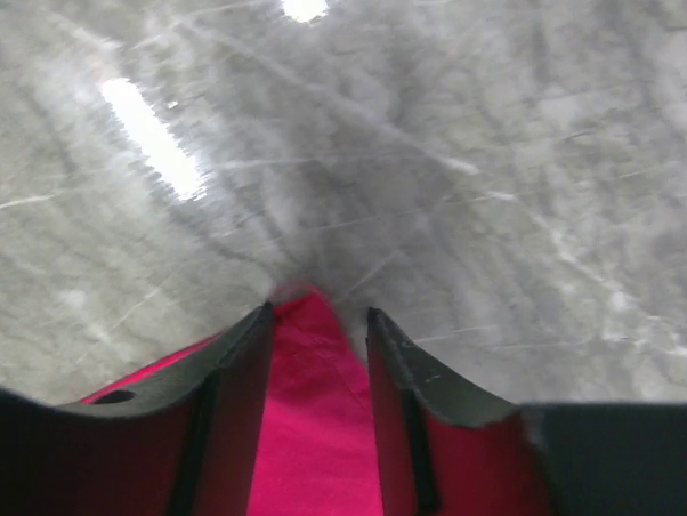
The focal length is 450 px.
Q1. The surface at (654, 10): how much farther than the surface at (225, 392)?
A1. ~33 mm

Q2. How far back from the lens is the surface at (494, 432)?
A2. ~39 mm

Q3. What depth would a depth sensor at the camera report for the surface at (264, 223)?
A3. ~140 mm

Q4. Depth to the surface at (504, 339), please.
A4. ~160 mm

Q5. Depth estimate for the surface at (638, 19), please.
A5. ~121 mm

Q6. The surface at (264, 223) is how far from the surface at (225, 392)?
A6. ~64 mm

